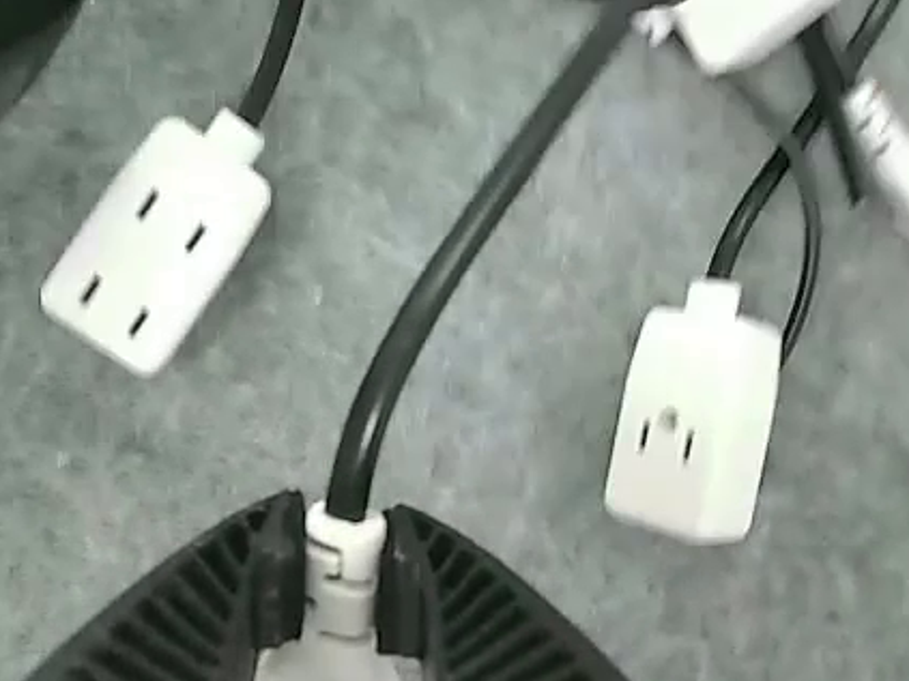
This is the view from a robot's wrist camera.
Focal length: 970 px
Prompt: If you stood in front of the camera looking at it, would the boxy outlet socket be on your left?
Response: yes

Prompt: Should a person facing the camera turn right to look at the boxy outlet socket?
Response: no

